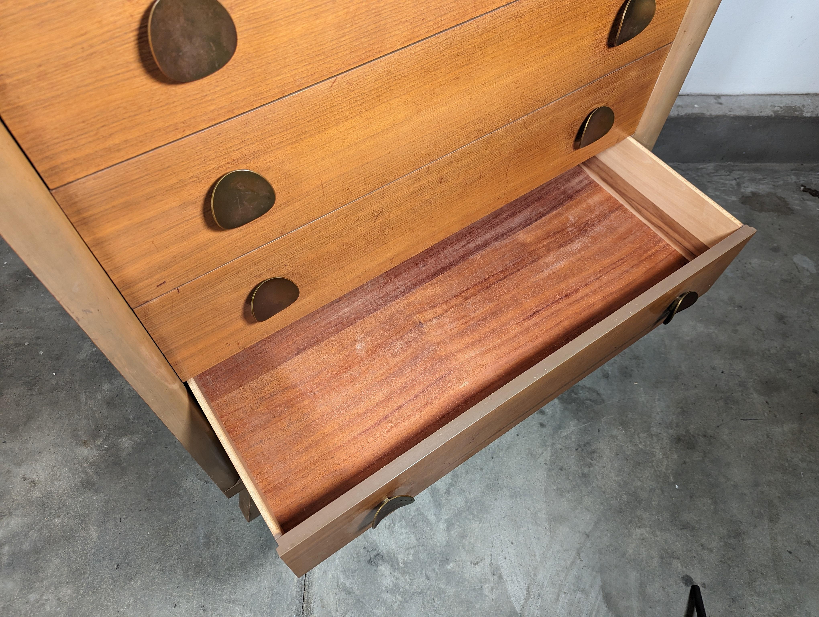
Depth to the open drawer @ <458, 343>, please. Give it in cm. 114.9 cm.
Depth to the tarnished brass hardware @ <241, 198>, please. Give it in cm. 81.3 cm.
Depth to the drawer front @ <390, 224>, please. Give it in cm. 101.0 cm.
